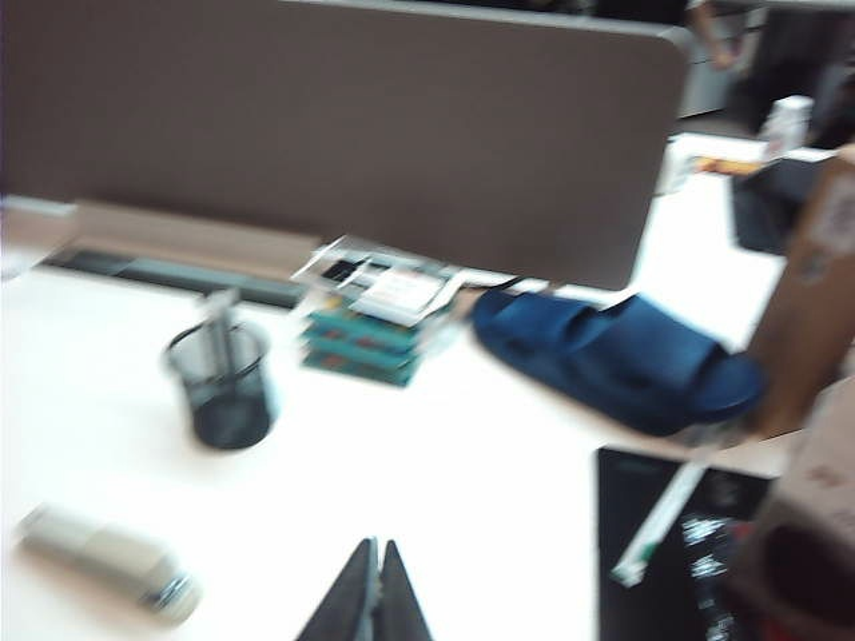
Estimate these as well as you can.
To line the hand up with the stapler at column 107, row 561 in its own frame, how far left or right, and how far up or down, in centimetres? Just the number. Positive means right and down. (-23.1, 29.7)
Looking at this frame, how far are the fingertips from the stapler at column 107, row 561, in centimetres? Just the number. 43.4
